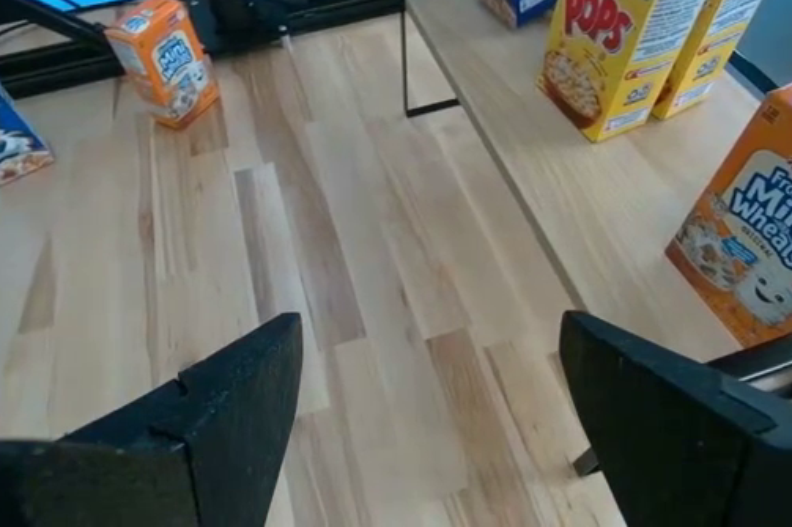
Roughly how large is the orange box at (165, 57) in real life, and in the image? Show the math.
Physical size ≈ 12.6 cm
Endpoints: (136, 7), (197, 114)
Apparent size = √((197 - 136)² + (114 - 7)²) = 123 px
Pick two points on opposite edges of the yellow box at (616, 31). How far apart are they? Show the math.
Physical size ≈ 7.9 cm
Endpoints: (558, 4), (673, 59)
Apparent size = √((673 - 558)² + (59 - 4)²) = 127 px
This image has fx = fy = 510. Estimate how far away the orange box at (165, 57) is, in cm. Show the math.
Depth = focal length × physical size / apparent size = 510 × 12.6 / 123 = 52.2 cm
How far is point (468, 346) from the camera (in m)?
0.428
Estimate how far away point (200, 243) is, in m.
0.504
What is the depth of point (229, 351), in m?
0.085
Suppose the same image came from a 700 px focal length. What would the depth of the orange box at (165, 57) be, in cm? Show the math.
Depth = focal length × physical size / apparent size = 700 × 12.6 / 123 = 71.7 cm
